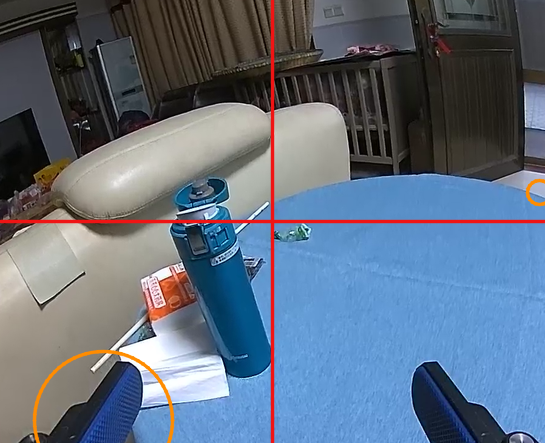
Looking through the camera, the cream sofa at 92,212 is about 62.3 cm away.
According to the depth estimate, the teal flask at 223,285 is 37.8 cm from the camera.
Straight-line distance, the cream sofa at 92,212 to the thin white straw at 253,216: 36.6 cm.
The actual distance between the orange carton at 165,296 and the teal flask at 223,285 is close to 16.0 cm.
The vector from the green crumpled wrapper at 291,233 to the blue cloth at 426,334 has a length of 36.3 cm.
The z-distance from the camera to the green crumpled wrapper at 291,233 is 73.4 cm.
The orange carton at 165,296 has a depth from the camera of 49.9 cm.
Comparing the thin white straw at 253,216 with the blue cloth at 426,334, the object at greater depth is the thin white straw.
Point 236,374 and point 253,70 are 242.3 cm apart.
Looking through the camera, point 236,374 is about 43.0 cm away.
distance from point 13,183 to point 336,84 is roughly 351.2 cm
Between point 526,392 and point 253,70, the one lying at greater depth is point 253,70.
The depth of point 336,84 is 226.5 cm.
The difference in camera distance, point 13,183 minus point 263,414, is 305.2 cm.
